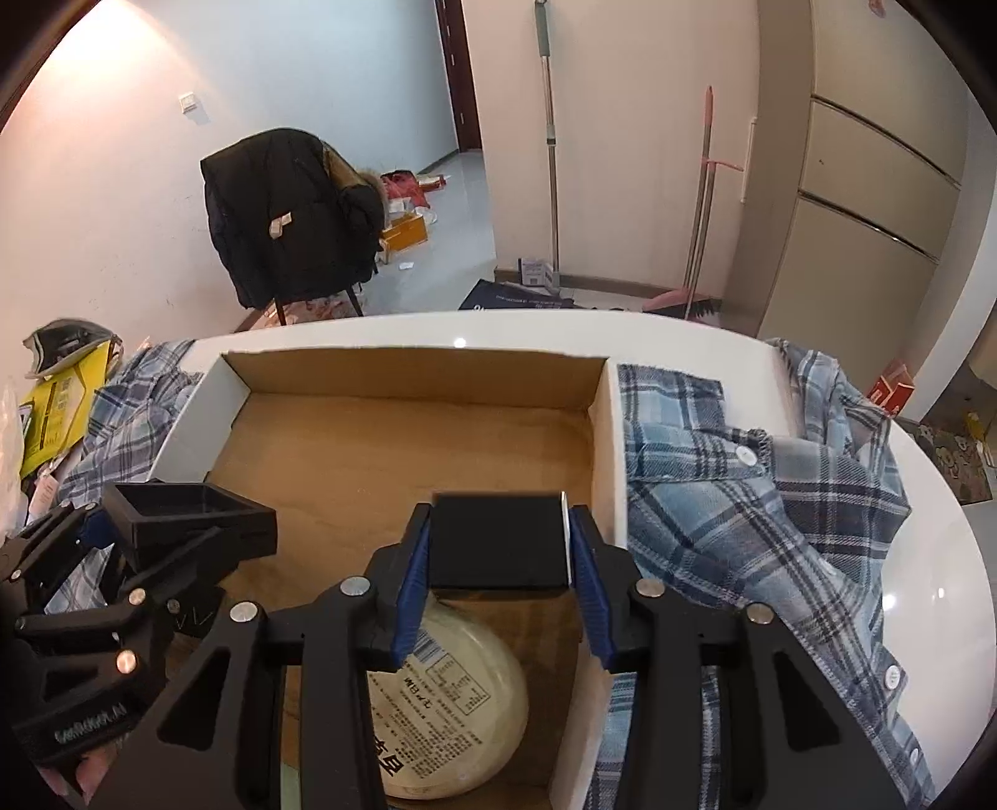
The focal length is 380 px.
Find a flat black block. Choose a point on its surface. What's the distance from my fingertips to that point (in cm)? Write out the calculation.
Where the fingertips would meet: pixel (499, 522), depth ≈ 12.9 cm
Flat black block: pixel (499, 539), depth ≈ 10.4 cm
Ahead = object depth - fingertip depth = 10.4 - 12.9 = -2.5 cm
Right of the fingertips ≈ 0.0 cm
Down from the fingertips ≈ -0.2 cm
Distance = √(ahead² + right² + down²) = √((-2.5)² + 0.0² + (-0.2)²) = 2.5 cm
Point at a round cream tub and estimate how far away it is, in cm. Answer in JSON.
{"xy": [449, 698], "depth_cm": 8.6}
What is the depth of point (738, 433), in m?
0.173
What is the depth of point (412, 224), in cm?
186.8
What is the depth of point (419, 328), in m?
0.269
